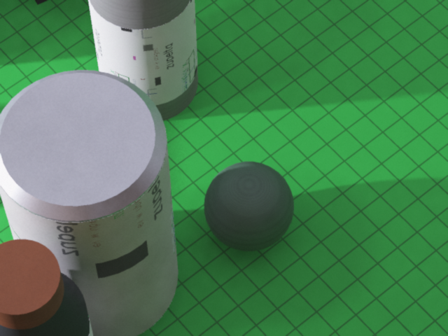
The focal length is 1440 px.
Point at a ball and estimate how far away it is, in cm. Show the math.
Position in the image: (248, 206)
Edges: (204, 206), (293, 206)
Size in pixels = 293 - 204 = 89 px
Actual size ~ 3.9 cm
Distance from the camera = focal length * actual size / size in pixels = 1440 * 3.9 / 89 = 63.1 cm
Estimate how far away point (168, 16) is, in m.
0.61
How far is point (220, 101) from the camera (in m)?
0.69
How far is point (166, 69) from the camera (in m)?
0.65
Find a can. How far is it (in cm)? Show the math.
Position in the image: (94, 192)
Edges: (6, 211), (172, 197)
Size in pixels = sqrt((172 - 6)**2 + (211 - 197)**2) = 167 px
Actual size ~ 6.5 cm
Distance from the camera = focal length * actual size / size in pixels = 1440 * 6.5 / 167 = 56.0 cm
